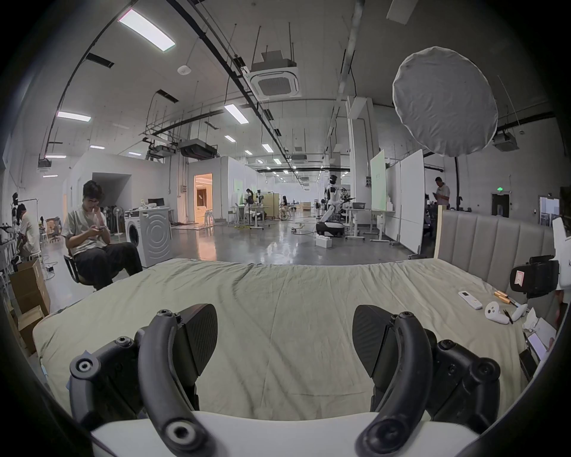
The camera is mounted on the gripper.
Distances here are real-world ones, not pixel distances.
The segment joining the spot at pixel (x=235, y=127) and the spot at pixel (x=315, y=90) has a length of 3.74 meters.
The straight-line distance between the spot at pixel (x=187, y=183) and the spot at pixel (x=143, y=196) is 2.17 meters.
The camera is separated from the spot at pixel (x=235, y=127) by 6.34 meters.
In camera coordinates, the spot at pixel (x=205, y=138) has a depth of 6.11 meters.
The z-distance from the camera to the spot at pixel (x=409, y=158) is 2.40 meters.
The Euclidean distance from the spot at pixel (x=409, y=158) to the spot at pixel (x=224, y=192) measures 6.47 meters.
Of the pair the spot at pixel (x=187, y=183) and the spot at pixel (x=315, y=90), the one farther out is the spot at pixel (x=187, y=183).
